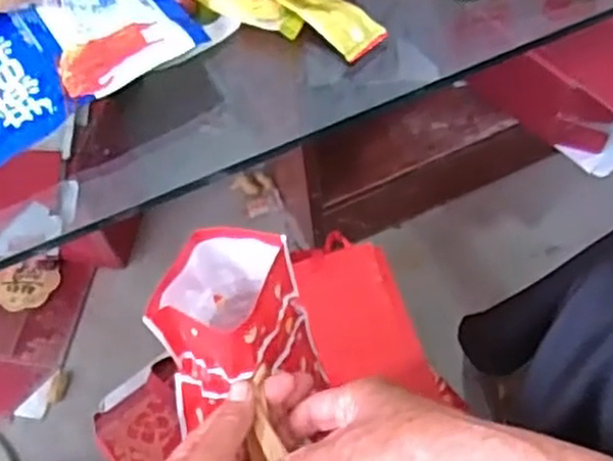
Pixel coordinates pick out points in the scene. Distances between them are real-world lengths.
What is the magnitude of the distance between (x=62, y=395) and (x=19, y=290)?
0.14 m

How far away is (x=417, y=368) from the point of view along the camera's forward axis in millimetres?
616

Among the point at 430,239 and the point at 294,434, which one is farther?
the point at 430,239

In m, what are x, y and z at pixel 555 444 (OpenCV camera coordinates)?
(0.113, 0.097, 0.322)

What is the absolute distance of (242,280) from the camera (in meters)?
0.51

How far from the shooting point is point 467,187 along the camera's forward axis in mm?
1028

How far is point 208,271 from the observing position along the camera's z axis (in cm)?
49.7

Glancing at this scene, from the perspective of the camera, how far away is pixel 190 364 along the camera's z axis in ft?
1.50

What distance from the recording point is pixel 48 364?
2.838ft

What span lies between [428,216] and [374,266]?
287mm

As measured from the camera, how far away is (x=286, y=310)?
1.551 feet

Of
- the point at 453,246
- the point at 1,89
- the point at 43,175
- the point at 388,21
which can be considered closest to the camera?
the point at 1,89

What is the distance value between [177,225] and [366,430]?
0.61 metres

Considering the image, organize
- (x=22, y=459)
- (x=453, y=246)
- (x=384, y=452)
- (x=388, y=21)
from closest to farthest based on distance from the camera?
(x=384, y=452) → (x=388, y=21) → (x=22, y=459) → (x=453, y=246)

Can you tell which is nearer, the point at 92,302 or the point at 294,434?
the point at 294,434

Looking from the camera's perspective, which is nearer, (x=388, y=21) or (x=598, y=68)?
(x=388, y=21)

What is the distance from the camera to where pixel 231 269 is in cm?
50.2

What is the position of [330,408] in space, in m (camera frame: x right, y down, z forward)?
(0.014, 0.102, 0.414)

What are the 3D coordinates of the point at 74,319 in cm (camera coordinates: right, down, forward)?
(-28.2, 10.9, 89.5)

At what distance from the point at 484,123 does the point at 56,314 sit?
1.850 ft

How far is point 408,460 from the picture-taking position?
0.34 m

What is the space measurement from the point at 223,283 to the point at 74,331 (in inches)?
17.59

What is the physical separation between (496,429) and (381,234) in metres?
0.57
